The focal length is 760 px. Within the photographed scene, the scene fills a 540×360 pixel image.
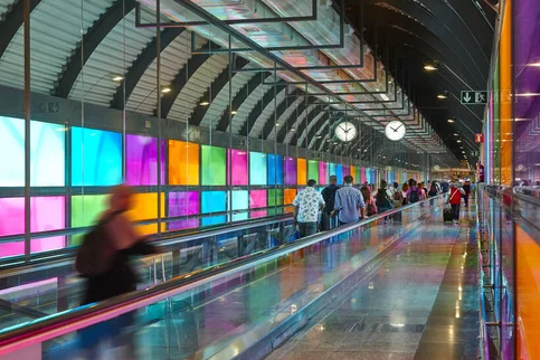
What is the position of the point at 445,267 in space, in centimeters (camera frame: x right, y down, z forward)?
(304, 152, 1320)

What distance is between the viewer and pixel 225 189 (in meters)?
15.0

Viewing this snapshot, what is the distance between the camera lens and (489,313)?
267 inches

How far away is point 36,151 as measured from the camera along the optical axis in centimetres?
811

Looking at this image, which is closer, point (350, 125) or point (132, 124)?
point (132, 124)

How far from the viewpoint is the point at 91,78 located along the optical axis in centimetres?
950

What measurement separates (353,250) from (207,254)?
8.29ft

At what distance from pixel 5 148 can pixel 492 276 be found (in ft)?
16.6

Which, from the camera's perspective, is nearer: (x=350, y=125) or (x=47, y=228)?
(x=47, y=228)

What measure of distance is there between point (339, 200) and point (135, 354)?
444 inches

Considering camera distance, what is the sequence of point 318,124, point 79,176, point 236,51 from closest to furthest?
point 79,176 < point 236,51 < point 318,124

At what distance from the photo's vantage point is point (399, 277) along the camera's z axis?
1180cm

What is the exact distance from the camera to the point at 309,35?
43.5 feet

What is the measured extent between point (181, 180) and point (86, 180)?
146 inches

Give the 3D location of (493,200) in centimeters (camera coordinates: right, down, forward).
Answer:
(176, 16, 601)

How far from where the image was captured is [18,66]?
7.74m

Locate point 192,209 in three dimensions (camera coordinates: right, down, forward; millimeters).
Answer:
(-1346, 517, 13178)

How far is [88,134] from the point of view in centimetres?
938

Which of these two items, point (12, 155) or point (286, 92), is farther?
point (286, 92)

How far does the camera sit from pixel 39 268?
714 cm

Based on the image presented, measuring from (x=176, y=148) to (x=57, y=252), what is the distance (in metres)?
4.98

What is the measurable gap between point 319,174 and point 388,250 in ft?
34.8

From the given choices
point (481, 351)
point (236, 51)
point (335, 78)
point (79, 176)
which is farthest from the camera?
point (335, 78)
